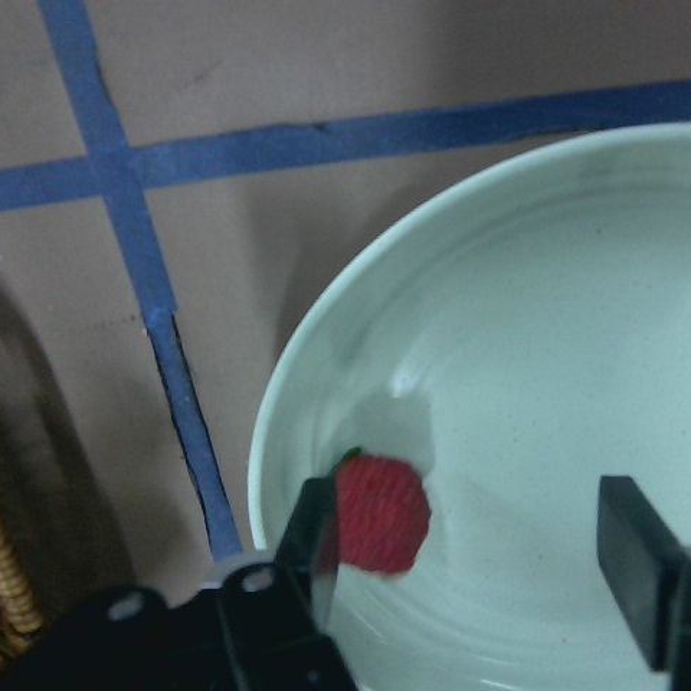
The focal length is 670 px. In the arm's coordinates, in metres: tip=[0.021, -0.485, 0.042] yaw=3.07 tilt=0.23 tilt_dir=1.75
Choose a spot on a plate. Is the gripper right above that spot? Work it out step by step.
Plate: at (635, 301)
Spot straight below the gripper: (457, 431)
Error right in the image ≈ 0.046 m
Error up in the image ≈ 0.038 m
Image right, in the arm's axes = (cos(yaw), sin(yaw)) = (cos(3.07), sin(3.07)) = (-0.997, 0.072)
Image up, in the arm's axes = (-sin(yaw), cos(yaw)) = (-0.072, -0.997)
Move = error right · image right + error up · image up = 0.046 · (-0.997, 0.072) + 0.038 · (-0.072, -0.997) = (-0.049, -0.035) m
Goal = tip + move = (0.021, -0.485) + (-0.049, -0.035) = (-0.028, -0.520) m
Length of the move = √((-0.049)² + (-0.035)²) = 0.060 m
Lined up (within 0.02 m)? 0.060 ≥ 0.02, so no
